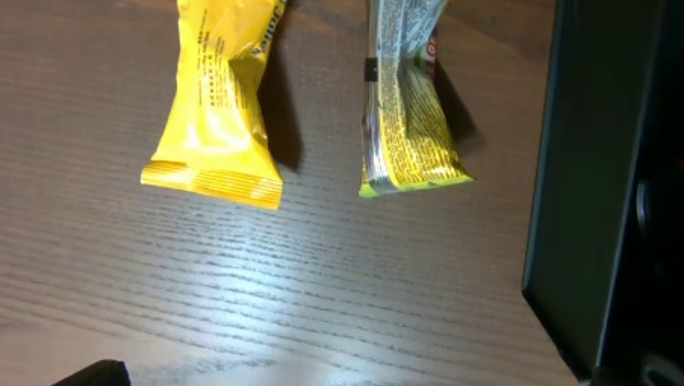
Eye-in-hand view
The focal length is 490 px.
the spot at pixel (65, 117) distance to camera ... 25.4 cm
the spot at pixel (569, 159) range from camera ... 21.2 cm
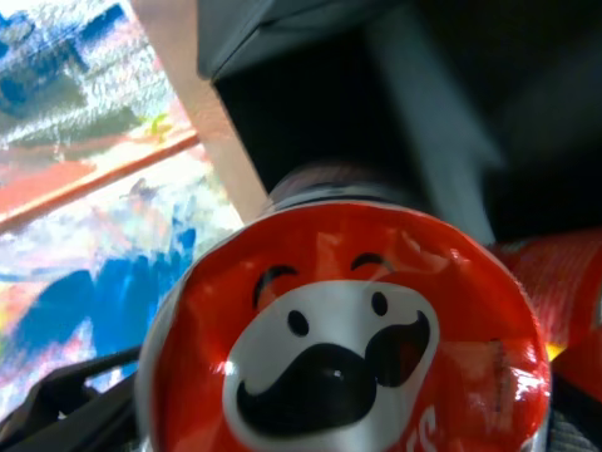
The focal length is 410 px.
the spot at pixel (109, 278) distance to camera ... 106.8 cm
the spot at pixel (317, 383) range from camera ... 6.8 cm
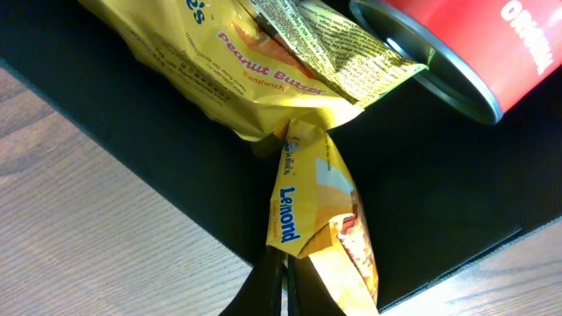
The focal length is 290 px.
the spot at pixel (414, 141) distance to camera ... 15.8 cm
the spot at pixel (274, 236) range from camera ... 8.7 cm
